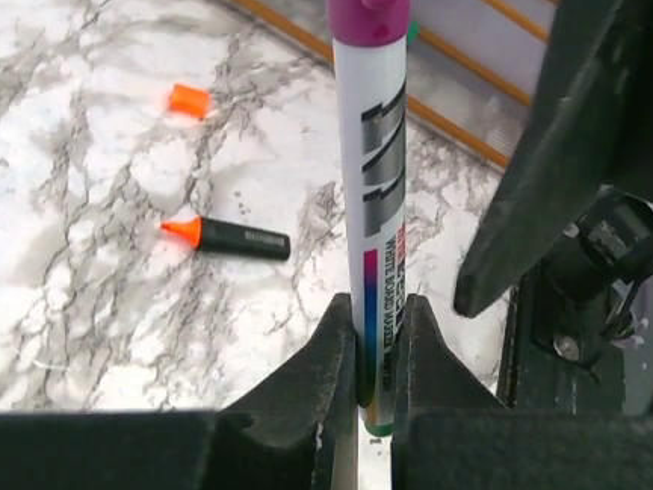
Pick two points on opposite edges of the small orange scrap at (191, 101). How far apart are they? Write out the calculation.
True size ≈ 3.2 cm
Opposite edges: (170, 95), (207, 106)
Size in the image = √((207 − 170)² + (106 − 95)²) = 39 px
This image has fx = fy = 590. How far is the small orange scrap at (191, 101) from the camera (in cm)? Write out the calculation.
Depth = focal length × true size ÷ size in the image = 590 × 3.2 ÷ 39 = 48.4 cm
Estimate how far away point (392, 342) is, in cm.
11.5
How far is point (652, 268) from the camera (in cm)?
54.8
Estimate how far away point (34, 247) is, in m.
0.388
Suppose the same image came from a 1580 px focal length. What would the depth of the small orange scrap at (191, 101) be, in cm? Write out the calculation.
Depth = focal length × true size ÷ size in the image = 1580 × 3.2 ÷ 39 = 129.6 cm
